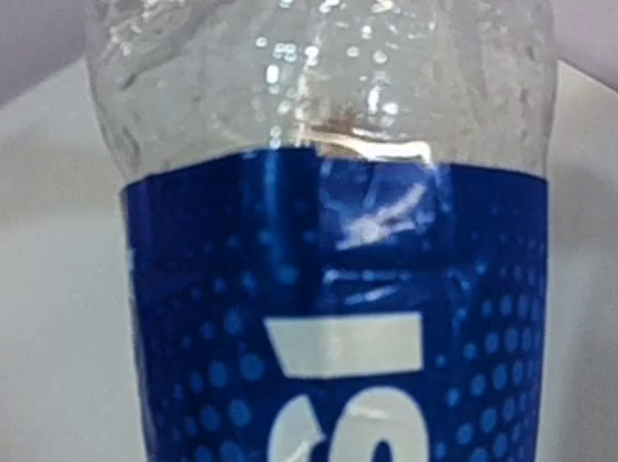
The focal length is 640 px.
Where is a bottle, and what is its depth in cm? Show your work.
Location: (324, 64)
Endpoints: (130, 244), (545, 244)
Span in the image = 545 - 130 = 415 px
Actual span ≈ 3.7 cm
Depth = focal length * actual span / span in the image = 640 * 3.7 / 415 = 5.7 cm
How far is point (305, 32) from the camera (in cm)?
5.4
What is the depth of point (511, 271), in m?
0.053
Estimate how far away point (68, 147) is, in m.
0.566
